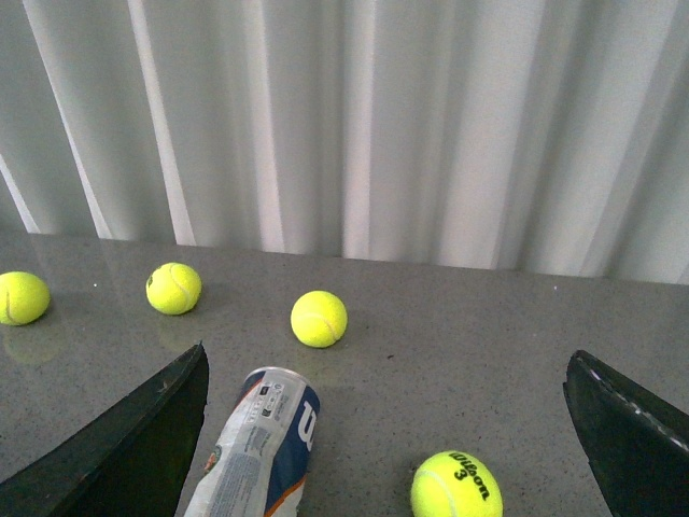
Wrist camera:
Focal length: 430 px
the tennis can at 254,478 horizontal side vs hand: Left.
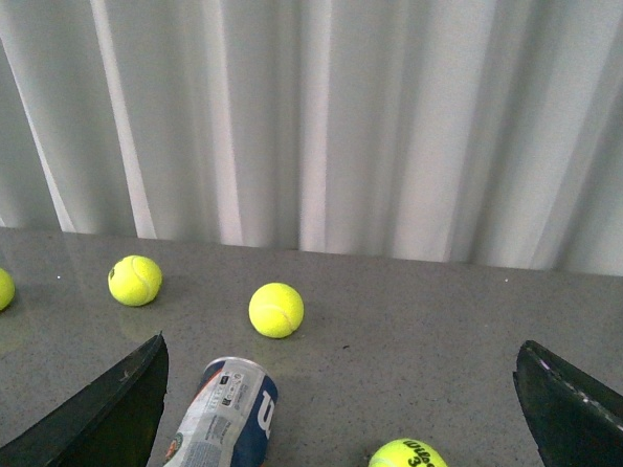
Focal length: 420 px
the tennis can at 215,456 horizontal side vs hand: Left.
